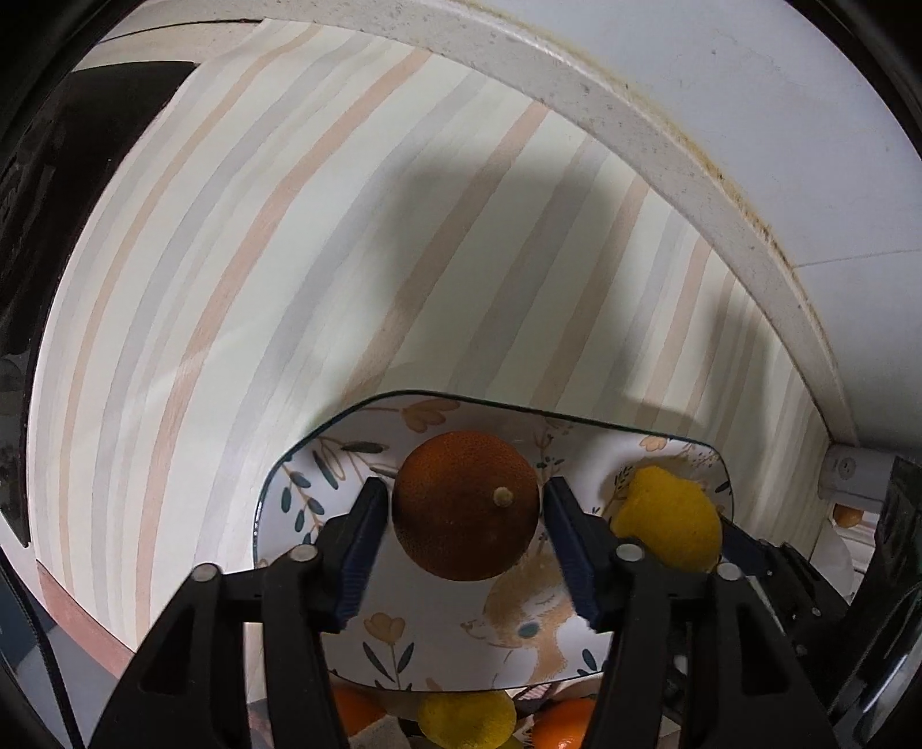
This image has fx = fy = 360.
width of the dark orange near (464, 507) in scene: 5 centimeters.
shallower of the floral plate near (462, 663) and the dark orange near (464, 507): The dark orange.
